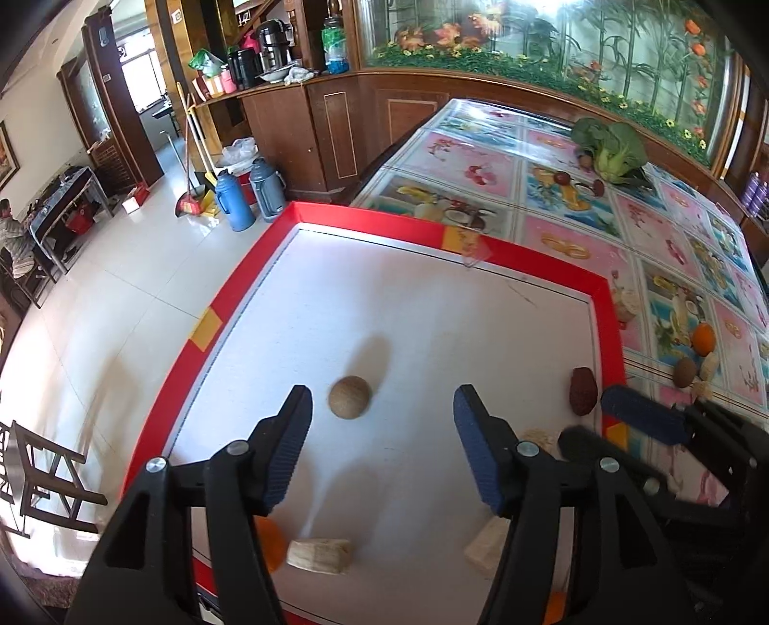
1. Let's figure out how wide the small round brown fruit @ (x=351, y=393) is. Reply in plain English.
About 2.1 cm.
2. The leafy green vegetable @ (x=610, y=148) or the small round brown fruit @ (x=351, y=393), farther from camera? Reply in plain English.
The leafy green vegetable lies farther out.
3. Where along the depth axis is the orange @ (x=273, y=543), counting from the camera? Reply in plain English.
About 10.2 cm from the camera.
